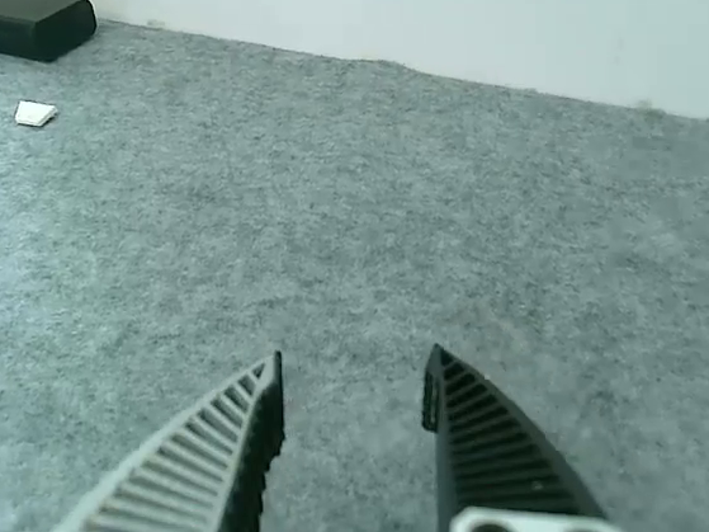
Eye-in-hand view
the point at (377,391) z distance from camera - 7.9 inches
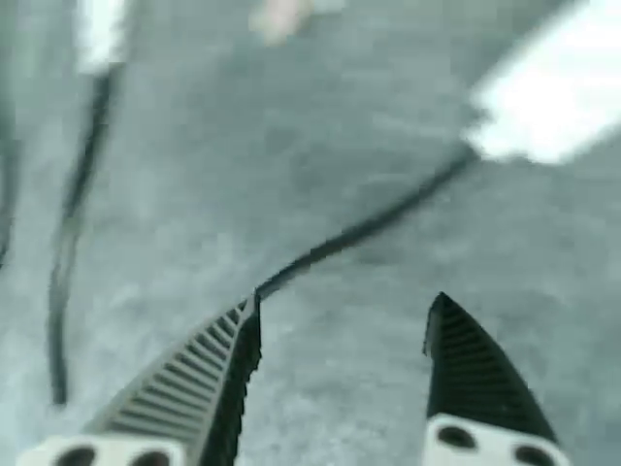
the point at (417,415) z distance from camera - 6.1 inches
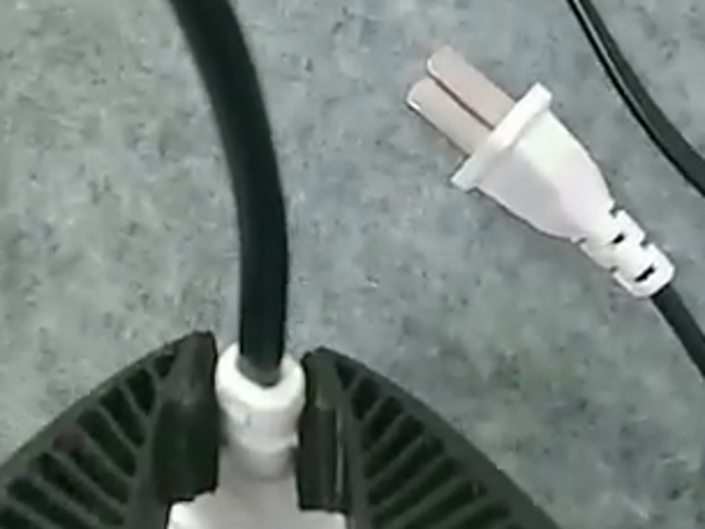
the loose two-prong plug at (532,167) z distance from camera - 6.7 inches
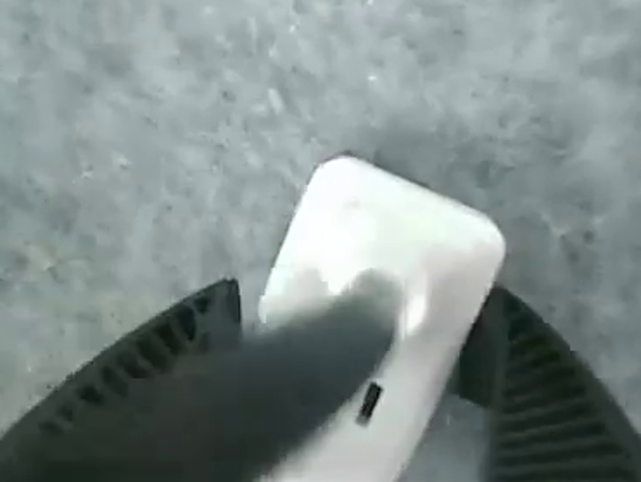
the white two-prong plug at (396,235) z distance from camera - 4.6 inches
